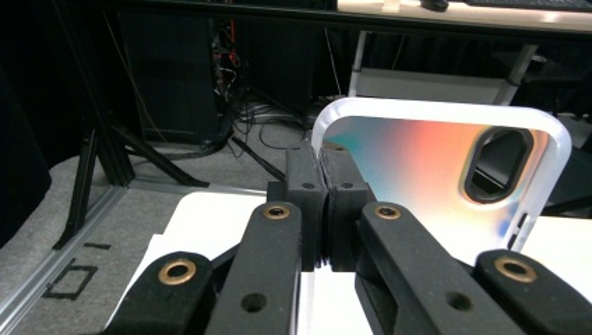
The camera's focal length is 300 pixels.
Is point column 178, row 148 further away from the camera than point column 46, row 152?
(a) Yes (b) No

a

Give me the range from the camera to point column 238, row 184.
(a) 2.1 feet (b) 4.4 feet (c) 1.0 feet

b

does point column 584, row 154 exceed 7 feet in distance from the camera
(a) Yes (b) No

b

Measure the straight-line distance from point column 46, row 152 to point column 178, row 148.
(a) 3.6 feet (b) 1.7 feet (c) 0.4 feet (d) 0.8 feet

b

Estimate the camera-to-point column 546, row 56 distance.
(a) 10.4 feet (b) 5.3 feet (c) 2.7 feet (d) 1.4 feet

b

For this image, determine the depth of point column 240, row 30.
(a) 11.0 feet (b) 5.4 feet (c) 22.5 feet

b

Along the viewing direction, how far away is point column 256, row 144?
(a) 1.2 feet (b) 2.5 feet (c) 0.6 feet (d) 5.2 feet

d

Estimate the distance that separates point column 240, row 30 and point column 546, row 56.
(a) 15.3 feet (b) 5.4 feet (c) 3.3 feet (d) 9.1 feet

b

